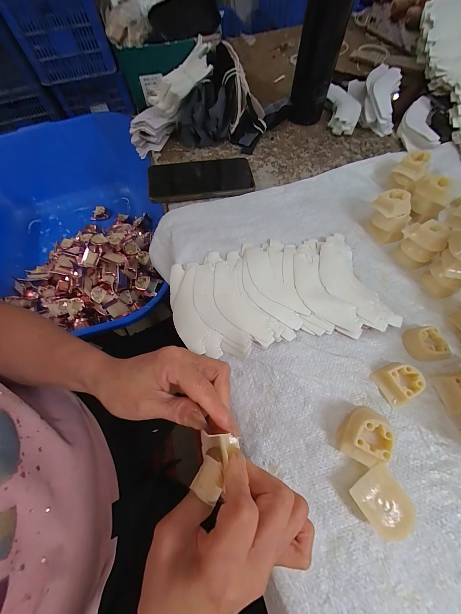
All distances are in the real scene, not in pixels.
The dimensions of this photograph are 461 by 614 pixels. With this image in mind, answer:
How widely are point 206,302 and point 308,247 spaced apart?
0.523 ft

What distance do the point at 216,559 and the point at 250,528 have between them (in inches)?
0.86

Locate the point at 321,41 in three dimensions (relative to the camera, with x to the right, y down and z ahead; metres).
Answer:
(0.146, -0.426, 0.385)

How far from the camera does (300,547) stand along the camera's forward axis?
16.6 centimetres

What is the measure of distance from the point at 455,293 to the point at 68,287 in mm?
644

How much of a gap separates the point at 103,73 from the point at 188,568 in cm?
182.4

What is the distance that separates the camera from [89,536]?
0.222 meters

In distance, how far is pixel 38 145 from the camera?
63.8 centimetres

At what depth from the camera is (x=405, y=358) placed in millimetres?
267

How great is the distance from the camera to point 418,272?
31.6 cm

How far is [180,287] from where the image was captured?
0.993ft

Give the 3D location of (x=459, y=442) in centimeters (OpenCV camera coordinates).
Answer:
(22.3, 13.2, 23.3)

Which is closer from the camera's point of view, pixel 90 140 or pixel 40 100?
pixel 90 140

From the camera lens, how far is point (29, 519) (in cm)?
17.9

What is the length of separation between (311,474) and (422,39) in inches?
28.85

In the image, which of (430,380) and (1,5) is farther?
(1,5)

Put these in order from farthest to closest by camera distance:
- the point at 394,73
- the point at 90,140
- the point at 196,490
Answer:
the point at 90,140
the point at 394,73
the point at 196,490

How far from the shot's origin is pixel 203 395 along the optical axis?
0.591ft

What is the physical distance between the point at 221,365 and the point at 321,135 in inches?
18.80

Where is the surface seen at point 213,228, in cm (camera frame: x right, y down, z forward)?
(-2.5, -11.2, 34.2)

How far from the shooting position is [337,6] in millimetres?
348

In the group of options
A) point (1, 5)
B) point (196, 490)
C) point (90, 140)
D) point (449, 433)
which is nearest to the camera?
point (196, 490)

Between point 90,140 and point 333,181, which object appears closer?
point 333,181
